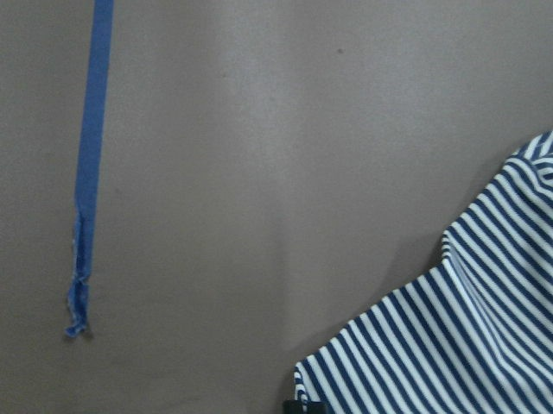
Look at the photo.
Operator: I need to know if point (234,107) is closer than 0.39 m to the camera.
a. No b. Yes
Robot: b
Operator: Of point (224,399) and point (291,61), which sits deeper in the scene?
a. point (291,61) b. point (224,399)
Robot: a
Operator: Range to point (507,43)?
a. 2.051 m b. 0.465 m c. 0.977 m d. 0.222 m
Robot: d
Operator: does point (142,285) sit closer to the lens than point (366,34) does
a. Yes b. No
Robot: a
Operator: the depth at point (501,147)?
a. 0.995 m b. 0.454 m c. 0.207 m
Robot: c
Operator: What distance separates point (291,61) from point (501,147)?
a. 0.117 m b. 0.034 m c. 0.063 m
Robot: a
Operator: How far is point (507,43) from point (142,285)?
a. 0.499 m b. 1.084 m c. 0.230 m
Robot: c
